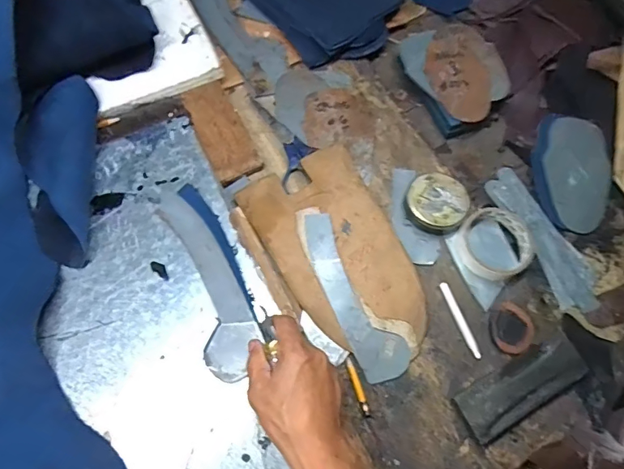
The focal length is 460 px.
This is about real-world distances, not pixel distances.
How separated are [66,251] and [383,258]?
1.168 ft

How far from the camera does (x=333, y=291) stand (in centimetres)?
52.7

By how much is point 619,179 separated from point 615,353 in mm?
225

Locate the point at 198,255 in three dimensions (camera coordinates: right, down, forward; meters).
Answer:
(-0.126, 0.023, 0.513)

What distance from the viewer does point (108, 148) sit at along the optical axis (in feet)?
1.858

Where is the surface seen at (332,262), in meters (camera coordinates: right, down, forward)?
(0.024, 0.033, 0.538)

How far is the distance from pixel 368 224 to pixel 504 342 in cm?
20.3

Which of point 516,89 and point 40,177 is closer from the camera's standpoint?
point 40,177

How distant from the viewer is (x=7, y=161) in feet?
1.681

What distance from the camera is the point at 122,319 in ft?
1.599

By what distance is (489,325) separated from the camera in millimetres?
524

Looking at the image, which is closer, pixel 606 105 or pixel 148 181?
pixel 148 181

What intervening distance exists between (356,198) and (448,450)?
29.5 centimetres

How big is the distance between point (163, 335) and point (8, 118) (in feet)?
0.947

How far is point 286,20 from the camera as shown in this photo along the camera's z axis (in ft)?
2.166

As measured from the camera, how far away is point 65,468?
1.413ft

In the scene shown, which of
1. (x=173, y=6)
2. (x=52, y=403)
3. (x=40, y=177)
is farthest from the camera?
(x=173, y=6)

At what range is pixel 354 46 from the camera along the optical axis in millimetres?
645

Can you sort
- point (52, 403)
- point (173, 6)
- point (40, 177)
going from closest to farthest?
1. point (52, 403)
2. point (40, 177)
3. point (173, 6)

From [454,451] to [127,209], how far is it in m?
0.445

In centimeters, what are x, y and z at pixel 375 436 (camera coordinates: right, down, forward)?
(6.5, 20.8, 47.4)

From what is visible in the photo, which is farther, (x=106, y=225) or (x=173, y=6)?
(x=173, y=6)

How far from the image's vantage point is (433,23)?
71.7 cm
